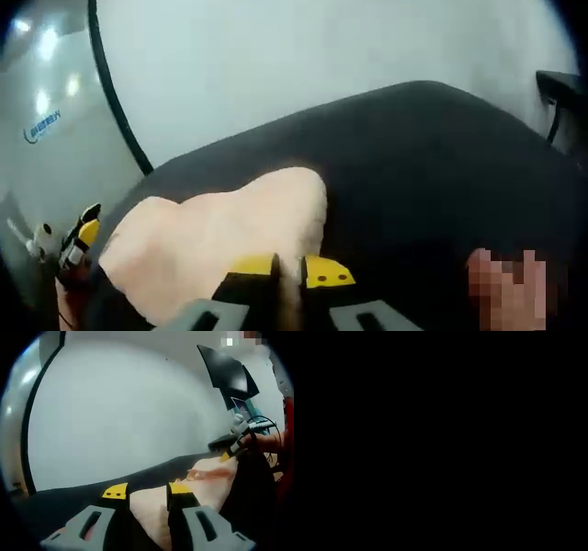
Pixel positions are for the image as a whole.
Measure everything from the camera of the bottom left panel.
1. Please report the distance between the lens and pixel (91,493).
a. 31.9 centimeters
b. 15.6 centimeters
a
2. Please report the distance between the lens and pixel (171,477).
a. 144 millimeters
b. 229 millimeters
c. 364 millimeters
c
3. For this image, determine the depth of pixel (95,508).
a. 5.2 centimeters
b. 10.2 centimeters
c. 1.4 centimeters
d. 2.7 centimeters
a
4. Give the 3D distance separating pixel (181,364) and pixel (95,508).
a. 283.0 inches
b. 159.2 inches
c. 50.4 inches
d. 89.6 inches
d
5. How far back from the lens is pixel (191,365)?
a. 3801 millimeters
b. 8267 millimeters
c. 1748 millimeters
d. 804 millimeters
c
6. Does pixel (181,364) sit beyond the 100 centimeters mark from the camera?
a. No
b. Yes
b
